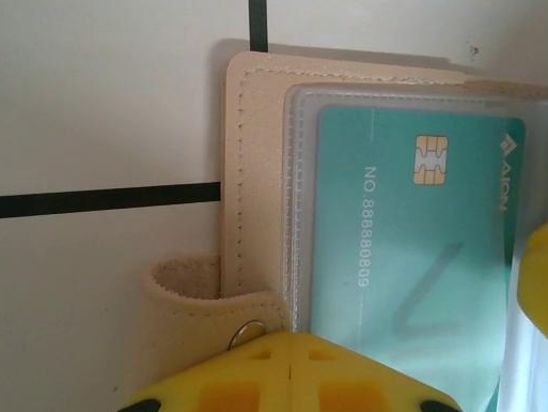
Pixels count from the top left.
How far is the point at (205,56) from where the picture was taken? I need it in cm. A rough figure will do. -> 8cm
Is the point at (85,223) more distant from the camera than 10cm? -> No
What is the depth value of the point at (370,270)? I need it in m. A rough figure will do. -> 0.10m
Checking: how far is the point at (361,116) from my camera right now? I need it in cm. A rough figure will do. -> 9cm
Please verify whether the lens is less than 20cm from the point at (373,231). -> Yes
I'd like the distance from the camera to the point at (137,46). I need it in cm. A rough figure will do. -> 8cm
